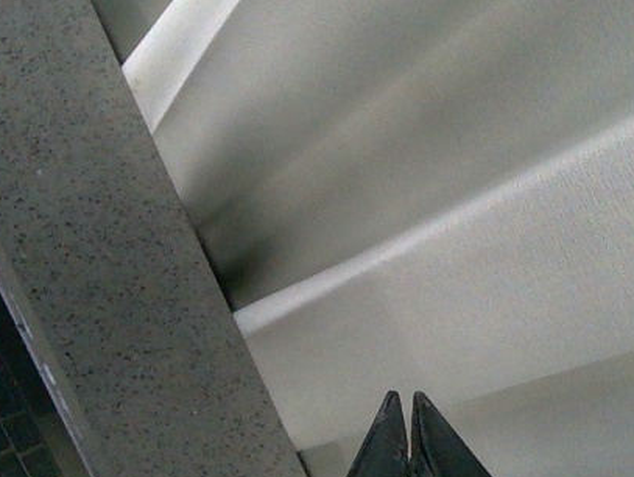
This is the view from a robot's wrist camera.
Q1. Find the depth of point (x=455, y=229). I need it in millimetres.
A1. 251

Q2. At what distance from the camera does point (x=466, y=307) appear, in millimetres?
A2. 258

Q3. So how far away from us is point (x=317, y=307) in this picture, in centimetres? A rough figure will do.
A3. 32

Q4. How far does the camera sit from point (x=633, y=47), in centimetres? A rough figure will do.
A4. 24

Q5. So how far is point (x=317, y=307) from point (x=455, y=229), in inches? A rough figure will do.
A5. 4

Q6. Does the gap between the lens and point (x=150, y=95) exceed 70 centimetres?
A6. No

